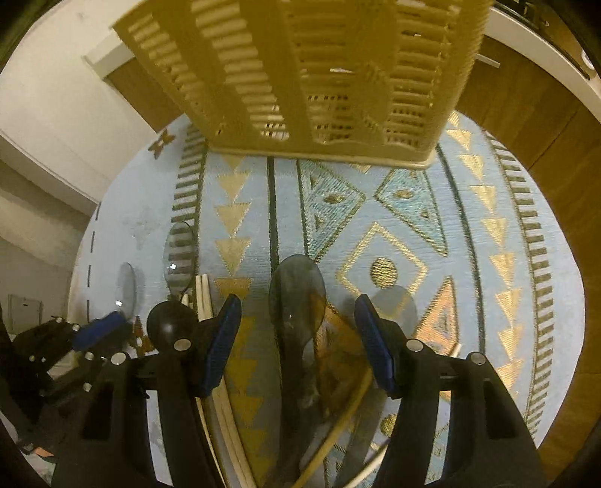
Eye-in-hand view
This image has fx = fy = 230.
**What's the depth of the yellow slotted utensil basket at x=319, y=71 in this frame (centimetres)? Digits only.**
8.8

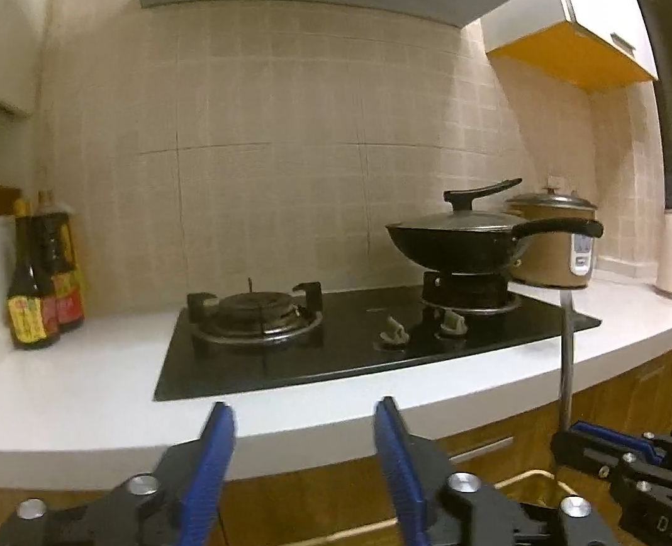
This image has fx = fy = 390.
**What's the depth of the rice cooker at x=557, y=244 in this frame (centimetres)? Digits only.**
87.8

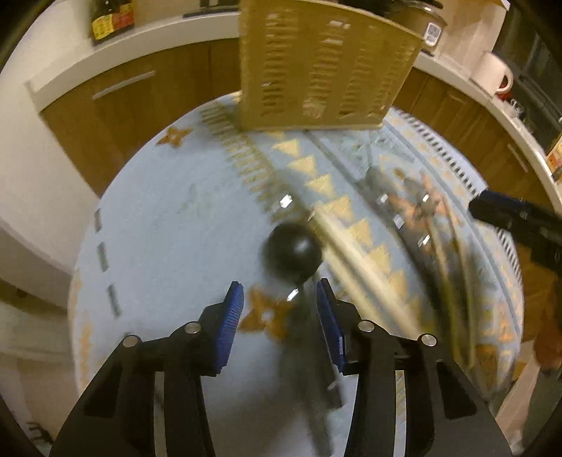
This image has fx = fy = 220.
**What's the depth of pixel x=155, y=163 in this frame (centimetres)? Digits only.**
18.8

